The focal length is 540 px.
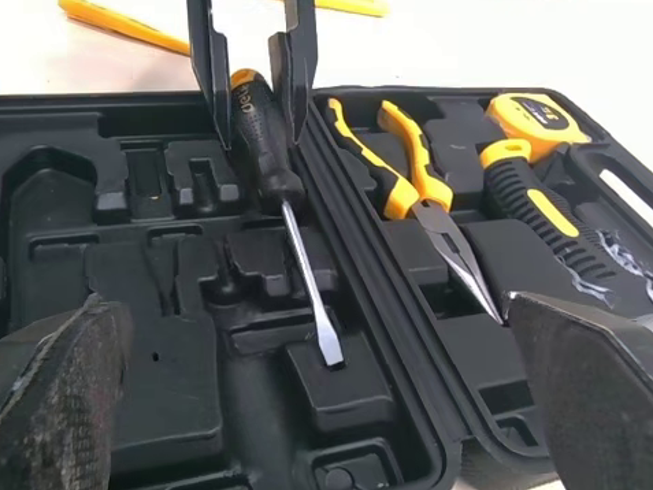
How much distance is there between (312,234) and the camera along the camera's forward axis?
238mm

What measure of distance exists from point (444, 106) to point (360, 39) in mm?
163

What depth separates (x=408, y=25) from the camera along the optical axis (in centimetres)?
50.4

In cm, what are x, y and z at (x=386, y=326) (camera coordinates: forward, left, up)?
(20.1, -2.2, -3.0)

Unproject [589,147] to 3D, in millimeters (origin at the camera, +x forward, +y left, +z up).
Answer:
(325, -153, 58)

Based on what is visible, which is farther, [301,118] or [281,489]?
[301,118]

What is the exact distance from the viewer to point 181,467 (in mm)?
162

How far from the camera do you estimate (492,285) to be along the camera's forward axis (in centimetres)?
23.1

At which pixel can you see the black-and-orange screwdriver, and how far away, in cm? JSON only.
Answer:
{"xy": [258, 132], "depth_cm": 25.7}

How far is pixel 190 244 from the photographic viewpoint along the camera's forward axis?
8.72 inches

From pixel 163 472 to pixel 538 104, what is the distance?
30.8cm

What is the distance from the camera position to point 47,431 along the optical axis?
0.06 meters

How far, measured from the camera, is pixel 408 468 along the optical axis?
174 millimetres

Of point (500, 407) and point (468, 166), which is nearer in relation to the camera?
point (500, 407)

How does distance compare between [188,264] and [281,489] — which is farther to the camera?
[188,264]

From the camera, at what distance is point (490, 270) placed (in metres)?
0.24

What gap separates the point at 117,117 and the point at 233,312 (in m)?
0.14

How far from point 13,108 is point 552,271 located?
0.892 ft
